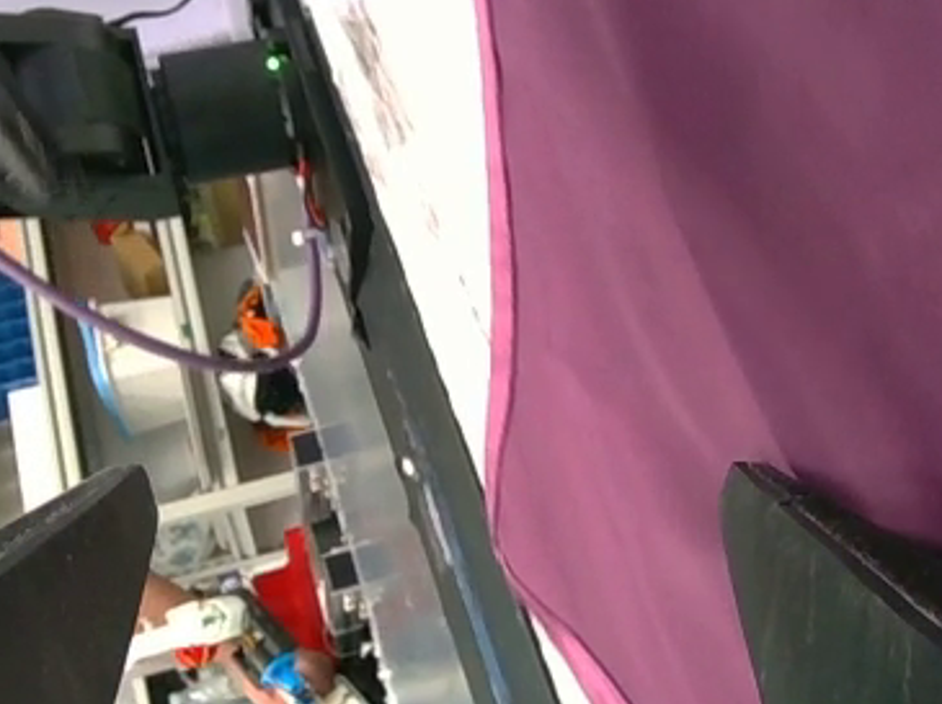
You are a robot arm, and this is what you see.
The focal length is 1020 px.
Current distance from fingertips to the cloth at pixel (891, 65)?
8.3 centimeters
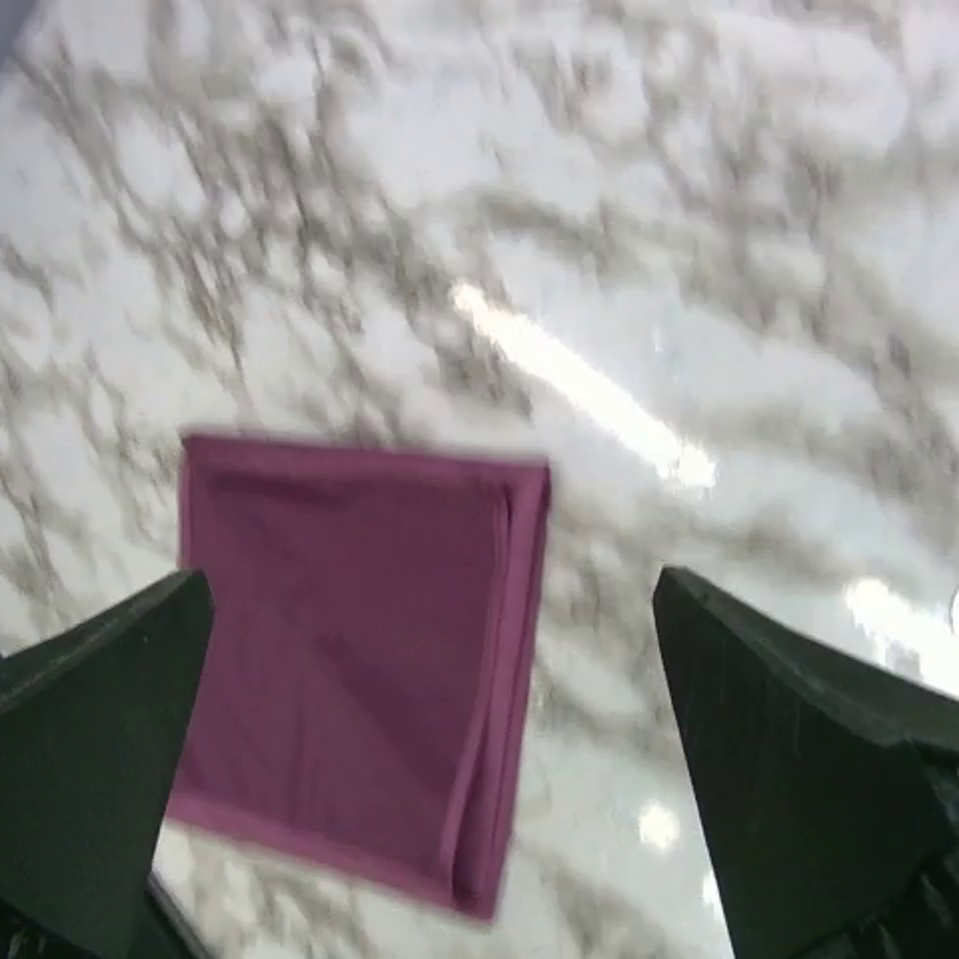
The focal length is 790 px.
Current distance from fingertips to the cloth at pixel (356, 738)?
32.8 centimeters
